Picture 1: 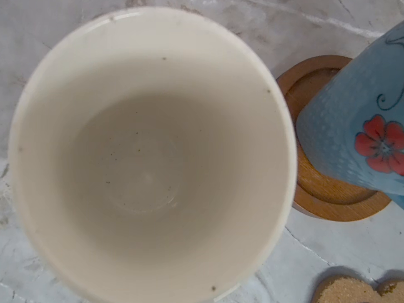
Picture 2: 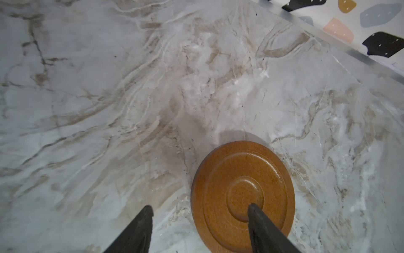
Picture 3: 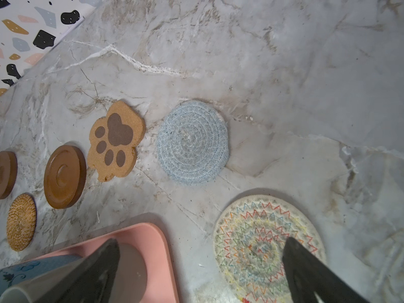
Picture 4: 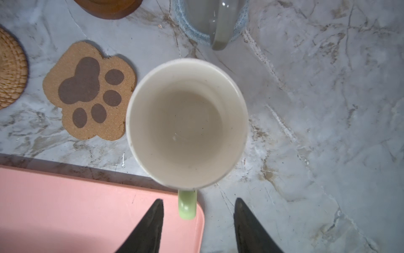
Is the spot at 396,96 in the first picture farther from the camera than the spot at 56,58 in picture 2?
no
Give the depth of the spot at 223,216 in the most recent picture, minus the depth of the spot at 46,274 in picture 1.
5.8 centimetres
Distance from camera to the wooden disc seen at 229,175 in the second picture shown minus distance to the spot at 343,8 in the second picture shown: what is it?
about -6.2 centimetres
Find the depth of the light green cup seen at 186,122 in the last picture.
about 19.2 centimetres
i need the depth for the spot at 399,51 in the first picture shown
about 11.5 centimetres
